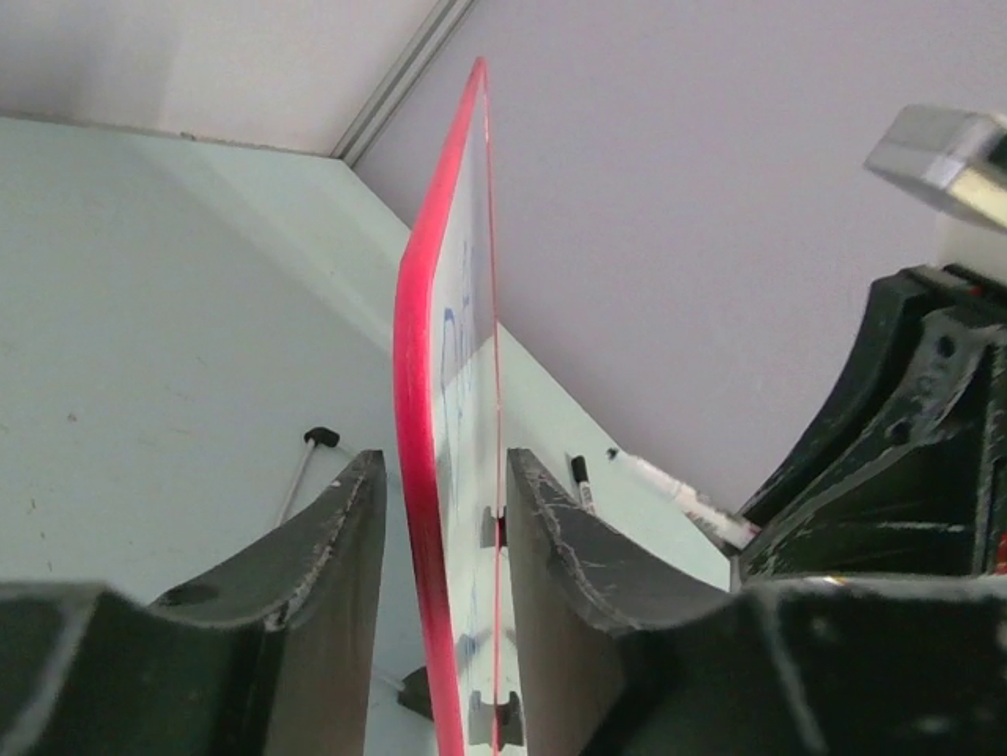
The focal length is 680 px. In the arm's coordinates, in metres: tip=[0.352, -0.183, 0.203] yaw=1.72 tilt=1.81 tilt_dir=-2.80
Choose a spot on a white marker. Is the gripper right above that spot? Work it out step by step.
White marker: at (734, 528)
Going straight down, the gripper lands at: (446, 465)
Gap right in the image ≈ 0.146 m
Gap up in the image ≈ 0.076 m, after correcting for the viewing angle (in raw pixels, the point is below the landing spot)
Image right, in the arm's axes = (cos(yaw), sin(yaw)) = (cos(1.72), sin(1.72)) = (-0.149, 0.989)
Image up, in the arm's axes = (-sin(yaw), cos(yaw)) = (-0.989, -0.149)
Move = gap right · image right + gap up · image up = 0.146 · (-0.149, 0.989) + 0.076 · (-0.989, -0.149) = (-0.097, 0.133) m
Goal = tip + move = (0.352, -0.183) + (-0.097, 0.133) = (0.255, -0.050) m
Length of the move = √((-0.097)² + 0.133²) = 0.165 m
Lined up (within 0.02 m)? 0.165 ≥ 0.02, so no
